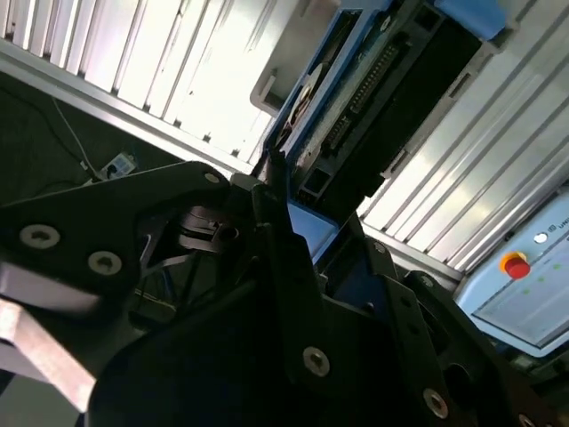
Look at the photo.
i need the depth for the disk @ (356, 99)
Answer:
0.104 metres
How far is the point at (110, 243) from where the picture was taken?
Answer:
0.070 metres
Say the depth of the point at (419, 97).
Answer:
0.100 metres
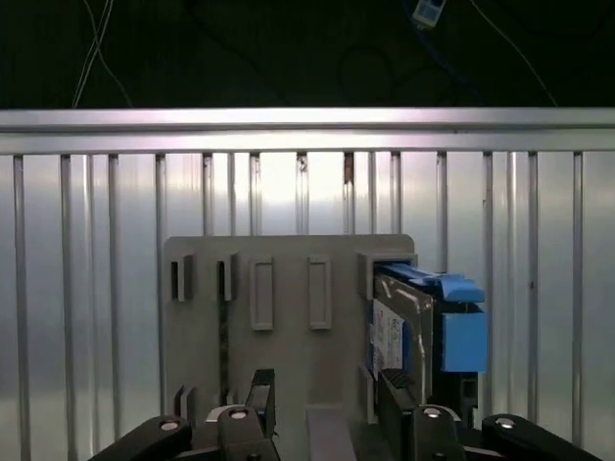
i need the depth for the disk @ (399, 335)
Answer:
0.226 metres
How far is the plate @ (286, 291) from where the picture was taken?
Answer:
0.321 metres
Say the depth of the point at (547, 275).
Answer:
0.336 metres
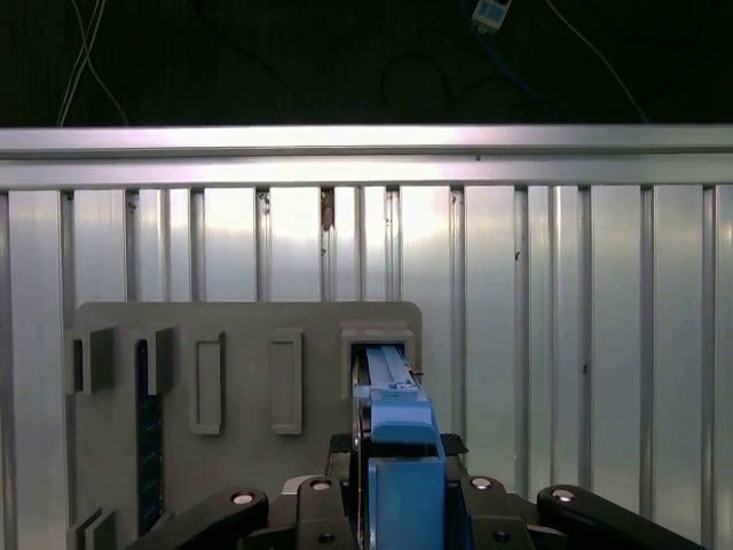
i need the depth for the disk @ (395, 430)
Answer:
0.124 metres
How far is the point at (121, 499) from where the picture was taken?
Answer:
0.273 metres
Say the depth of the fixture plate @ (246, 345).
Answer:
0.271 metres
